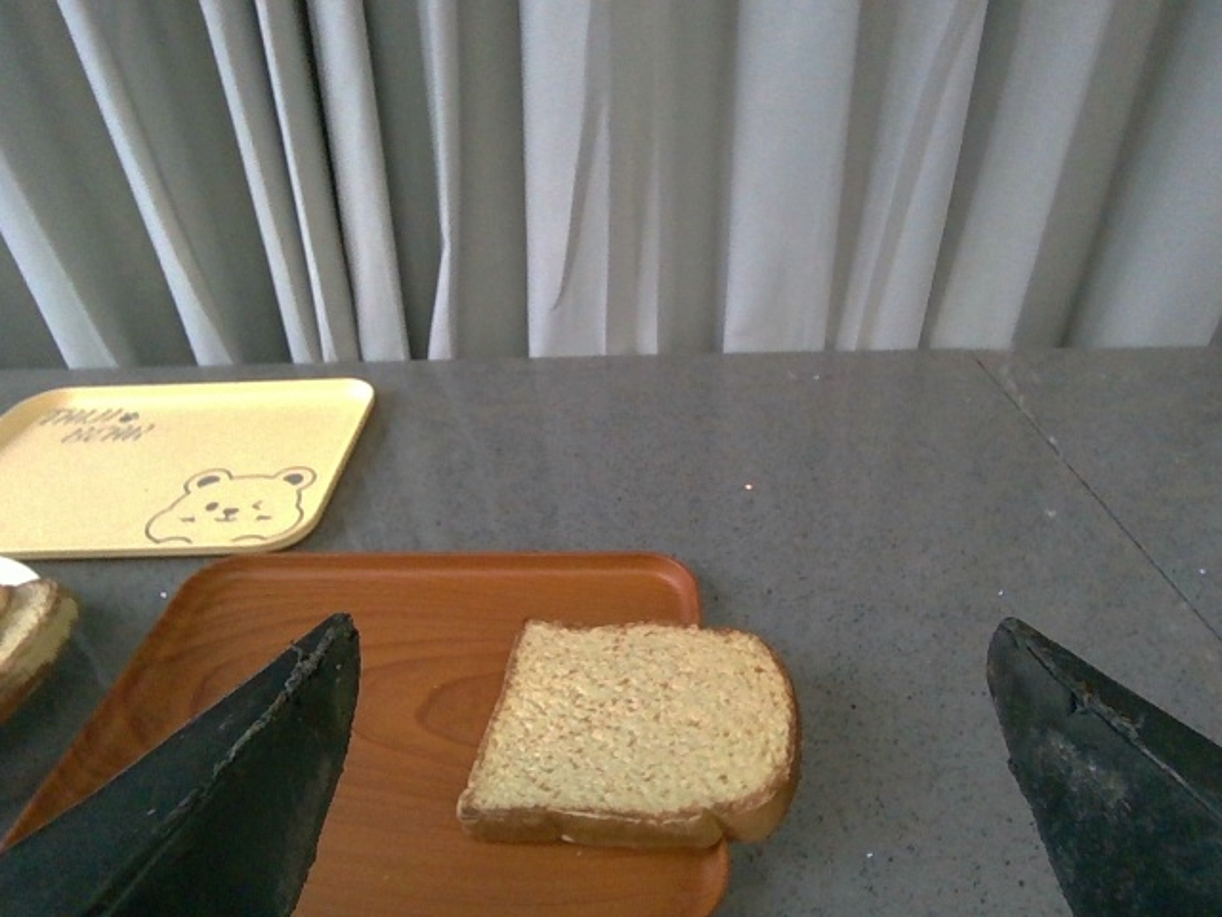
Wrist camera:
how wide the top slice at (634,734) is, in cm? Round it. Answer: About 14 centimetres.
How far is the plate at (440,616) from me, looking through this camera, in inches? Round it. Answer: About 17 inches.
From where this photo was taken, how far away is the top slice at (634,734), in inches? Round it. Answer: About 13 inches.
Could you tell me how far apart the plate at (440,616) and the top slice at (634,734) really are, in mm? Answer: About 149 millimetres.
